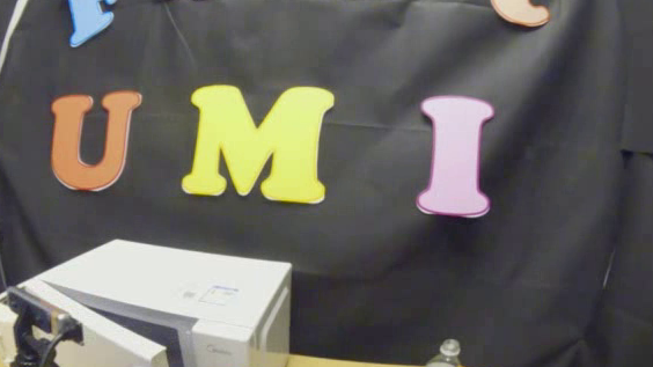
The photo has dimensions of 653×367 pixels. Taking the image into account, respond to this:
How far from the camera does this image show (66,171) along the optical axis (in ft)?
2.98

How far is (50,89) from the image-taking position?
2.935ft

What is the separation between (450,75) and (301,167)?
43.2 centimetres

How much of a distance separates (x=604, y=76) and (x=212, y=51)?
3.288 ft

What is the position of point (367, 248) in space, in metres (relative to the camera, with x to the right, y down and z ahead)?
(0.094, 0.167, 0.831)

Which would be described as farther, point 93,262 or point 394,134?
point 394,134

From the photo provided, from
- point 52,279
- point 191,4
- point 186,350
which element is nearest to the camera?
point 186,350

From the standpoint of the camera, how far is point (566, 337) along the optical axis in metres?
0.77

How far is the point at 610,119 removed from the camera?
2.386 feet

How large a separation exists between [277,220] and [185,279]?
1.060ft

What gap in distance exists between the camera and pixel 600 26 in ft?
2.33

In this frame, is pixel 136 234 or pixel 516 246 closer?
pixel 516 246

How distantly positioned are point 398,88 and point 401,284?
1.711 ft

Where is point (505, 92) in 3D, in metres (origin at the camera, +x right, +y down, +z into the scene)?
(0.410, -0.256, 0.778)

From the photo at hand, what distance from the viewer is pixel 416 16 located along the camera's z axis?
824 millimetres

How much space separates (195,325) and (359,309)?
500 millimetres

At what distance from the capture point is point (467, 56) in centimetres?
80.5

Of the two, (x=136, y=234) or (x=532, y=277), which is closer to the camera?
(x=532, y=277)

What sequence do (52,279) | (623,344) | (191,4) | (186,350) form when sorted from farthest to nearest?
(191,4)
(623,344)
(52,279)
(186,350)

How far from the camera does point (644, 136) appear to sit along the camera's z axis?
0.63 m

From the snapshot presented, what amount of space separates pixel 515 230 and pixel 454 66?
46.5 cm

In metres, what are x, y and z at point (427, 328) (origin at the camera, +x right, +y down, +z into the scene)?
(0.250, 0.398, 0.824)

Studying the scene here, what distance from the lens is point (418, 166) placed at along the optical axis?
2.692ft
